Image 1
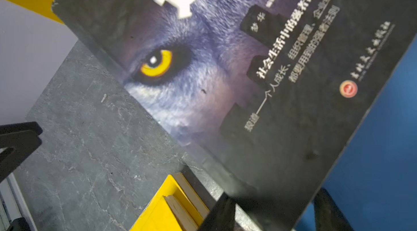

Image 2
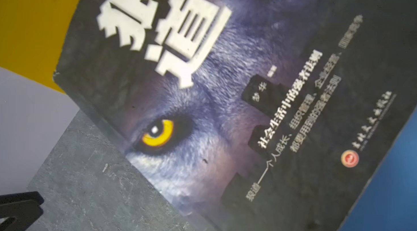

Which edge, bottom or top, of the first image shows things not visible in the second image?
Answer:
bottom
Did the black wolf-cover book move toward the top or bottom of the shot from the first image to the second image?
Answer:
bottom
